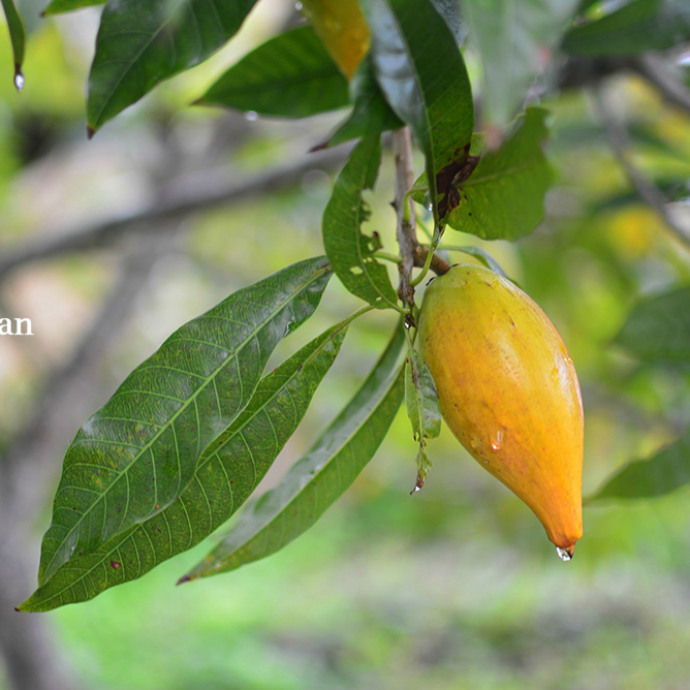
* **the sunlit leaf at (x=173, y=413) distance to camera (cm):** 34.5
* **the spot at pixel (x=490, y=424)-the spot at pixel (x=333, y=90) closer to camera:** spot at pixel (x=490, y=424)
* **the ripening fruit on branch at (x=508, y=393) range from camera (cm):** 32.1
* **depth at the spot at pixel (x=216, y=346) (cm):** 34.9
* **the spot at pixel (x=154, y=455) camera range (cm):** 34.4
